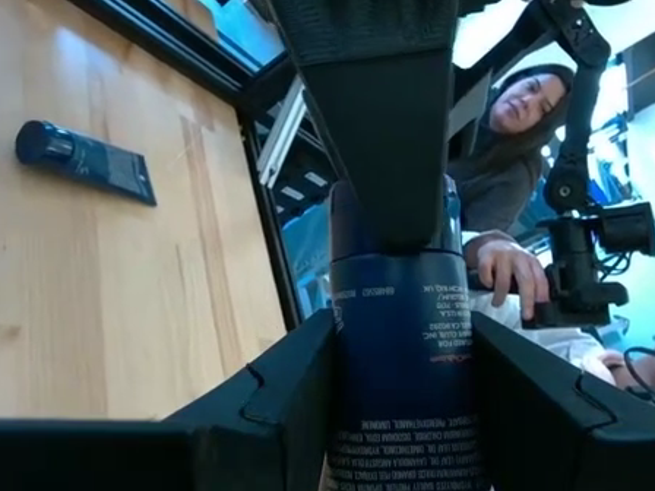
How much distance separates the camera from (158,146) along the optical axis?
16.78 inches

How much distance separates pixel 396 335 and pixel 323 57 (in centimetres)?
5.3

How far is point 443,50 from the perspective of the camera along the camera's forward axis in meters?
0.083

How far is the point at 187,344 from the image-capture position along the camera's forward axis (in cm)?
34.8

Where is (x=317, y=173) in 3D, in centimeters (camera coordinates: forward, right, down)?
(71.5, -1.3, -10.9)

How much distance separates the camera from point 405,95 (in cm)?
8.4

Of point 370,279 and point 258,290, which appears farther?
point 258,290

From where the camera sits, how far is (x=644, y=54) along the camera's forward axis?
3738 mm

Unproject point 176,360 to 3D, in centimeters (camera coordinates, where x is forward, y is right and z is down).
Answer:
(33.3, -10.4, 8.0)

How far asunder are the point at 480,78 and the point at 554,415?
0.127 meters

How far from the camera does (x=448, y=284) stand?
9.1 cm

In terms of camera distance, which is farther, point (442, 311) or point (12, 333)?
point (12, 333)

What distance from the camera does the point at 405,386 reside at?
85 mm

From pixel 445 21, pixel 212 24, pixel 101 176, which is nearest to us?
pixel 445 21

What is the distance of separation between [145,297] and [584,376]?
314mm

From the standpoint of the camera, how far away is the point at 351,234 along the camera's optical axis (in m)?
0.094

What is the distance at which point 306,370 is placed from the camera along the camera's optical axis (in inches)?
2.91

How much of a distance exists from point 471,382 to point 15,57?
1.271 ft

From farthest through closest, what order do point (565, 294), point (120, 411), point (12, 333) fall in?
1. point (565, 294)
2. point (120, 411)
3. point (12, 333)

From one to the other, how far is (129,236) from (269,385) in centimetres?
31.4

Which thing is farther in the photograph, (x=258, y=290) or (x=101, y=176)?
(x=258, y=290)

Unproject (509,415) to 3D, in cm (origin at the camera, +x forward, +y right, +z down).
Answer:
(7.7, 3.0, 2.8)

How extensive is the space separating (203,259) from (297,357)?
34.1 centimetres
